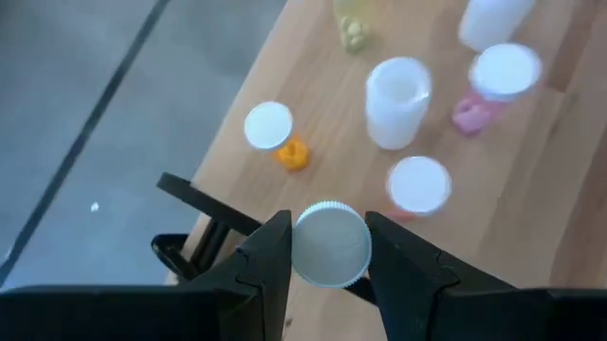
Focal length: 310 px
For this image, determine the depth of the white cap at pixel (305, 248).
It's roughly 9.6 cm from the lens.
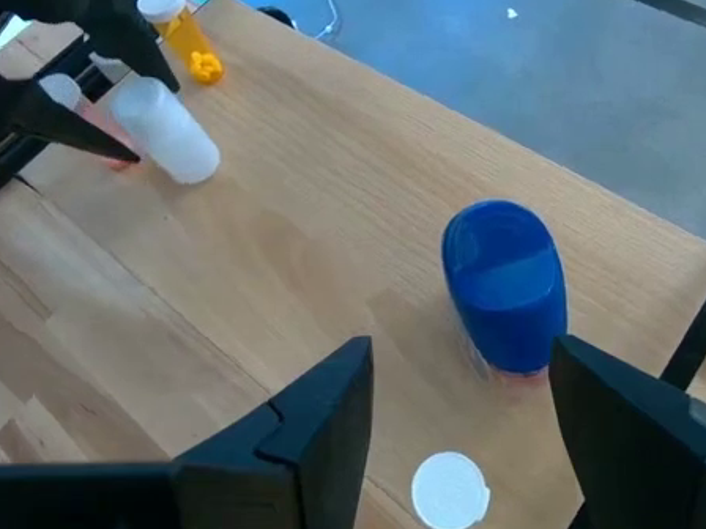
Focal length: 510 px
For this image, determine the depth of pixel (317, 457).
It's roughly 6.6 cm from the lens.
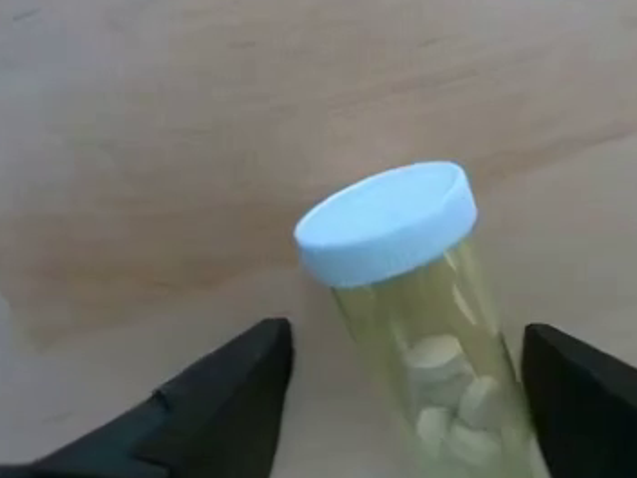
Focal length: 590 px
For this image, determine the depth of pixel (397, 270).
It's roughly 7.8 cm from the lens.
